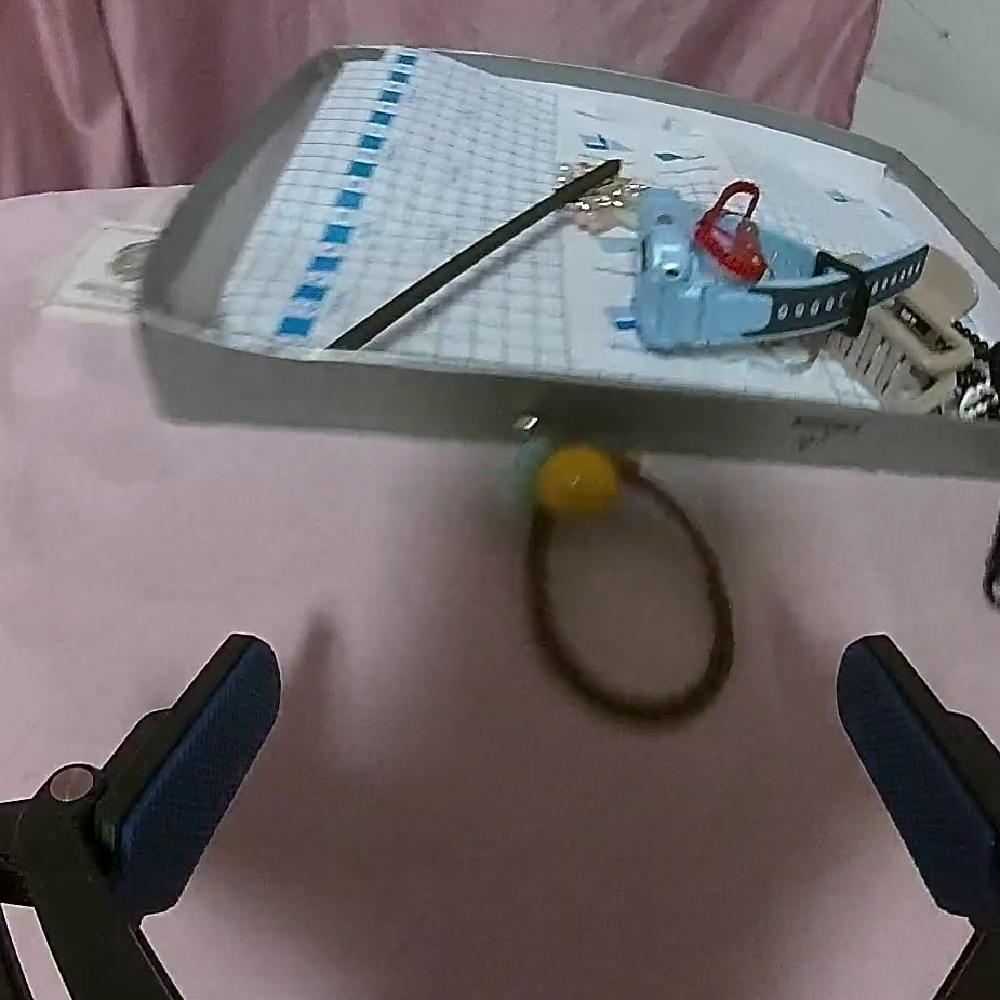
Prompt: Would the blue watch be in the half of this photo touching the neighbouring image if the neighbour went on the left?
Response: No.

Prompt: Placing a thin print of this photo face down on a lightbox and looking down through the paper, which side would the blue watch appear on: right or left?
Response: Left.

